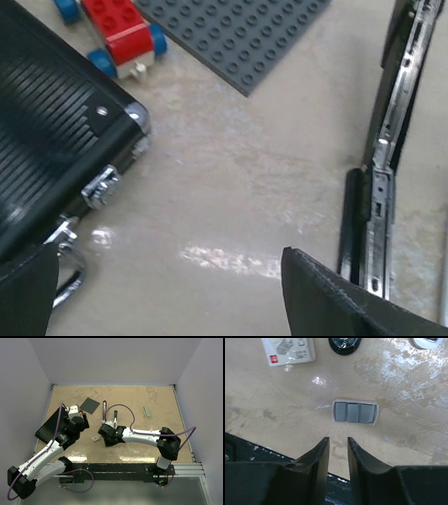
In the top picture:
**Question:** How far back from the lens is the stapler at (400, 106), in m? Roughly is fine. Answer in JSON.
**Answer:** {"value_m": 0.33}

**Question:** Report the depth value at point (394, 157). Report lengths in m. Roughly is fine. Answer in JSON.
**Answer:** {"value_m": 0.33}

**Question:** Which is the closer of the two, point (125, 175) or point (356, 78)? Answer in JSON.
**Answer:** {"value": "point (125, 175)"}

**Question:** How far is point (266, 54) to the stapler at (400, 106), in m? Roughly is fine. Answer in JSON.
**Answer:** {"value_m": 0.11}

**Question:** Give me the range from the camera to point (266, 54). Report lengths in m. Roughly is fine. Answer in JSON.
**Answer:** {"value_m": 0.36}

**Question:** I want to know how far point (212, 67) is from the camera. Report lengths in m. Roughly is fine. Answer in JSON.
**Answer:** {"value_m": 0.36}

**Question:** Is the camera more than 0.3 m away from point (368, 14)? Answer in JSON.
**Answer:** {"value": true}

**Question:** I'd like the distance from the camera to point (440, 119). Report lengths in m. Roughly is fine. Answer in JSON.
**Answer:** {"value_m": 0.38}

